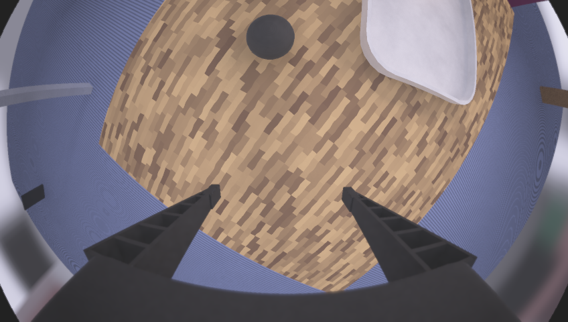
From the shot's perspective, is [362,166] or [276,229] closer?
[362,166]

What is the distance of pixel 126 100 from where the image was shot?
9.16 inches

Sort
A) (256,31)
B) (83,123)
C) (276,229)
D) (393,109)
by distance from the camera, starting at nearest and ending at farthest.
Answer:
(256,31) → (393,109) → (276,229) → (83,123)

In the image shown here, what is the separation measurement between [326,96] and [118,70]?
120.3 cm

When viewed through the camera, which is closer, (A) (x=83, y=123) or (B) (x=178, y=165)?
(B) (x=178, y=165)

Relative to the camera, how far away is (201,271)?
113.4cm

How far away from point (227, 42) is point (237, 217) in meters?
0.259

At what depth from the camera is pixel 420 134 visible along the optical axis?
25.7 centimetres

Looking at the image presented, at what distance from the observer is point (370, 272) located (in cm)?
116.2

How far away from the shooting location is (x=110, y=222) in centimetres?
103.1

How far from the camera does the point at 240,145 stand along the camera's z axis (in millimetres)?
260

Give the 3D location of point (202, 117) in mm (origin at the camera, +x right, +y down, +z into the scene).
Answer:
(-113, -61, 247)

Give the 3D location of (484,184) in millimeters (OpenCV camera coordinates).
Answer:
(1710, 197, 990)

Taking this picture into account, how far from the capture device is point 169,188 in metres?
0.278

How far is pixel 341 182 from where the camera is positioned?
0.912ft

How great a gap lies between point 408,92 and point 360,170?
14.4 centimetres

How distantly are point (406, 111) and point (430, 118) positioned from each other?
2.15 inches
